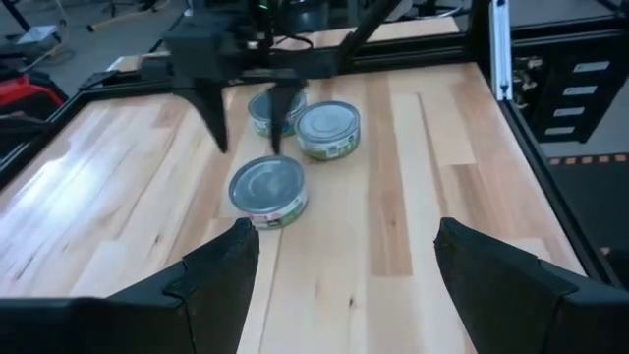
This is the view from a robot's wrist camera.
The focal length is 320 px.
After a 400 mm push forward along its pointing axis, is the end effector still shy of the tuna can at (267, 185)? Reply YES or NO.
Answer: NO
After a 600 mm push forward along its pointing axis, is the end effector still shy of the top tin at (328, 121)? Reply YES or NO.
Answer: NO
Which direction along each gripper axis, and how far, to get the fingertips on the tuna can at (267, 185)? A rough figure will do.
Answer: It's 0.06 m to the left, 0.07 m down and 0.22 m forward.
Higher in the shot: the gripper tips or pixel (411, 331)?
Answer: The gripper tips are higher in the shot.
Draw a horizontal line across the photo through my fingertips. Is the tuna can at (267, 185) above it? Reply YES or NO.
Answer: YES.
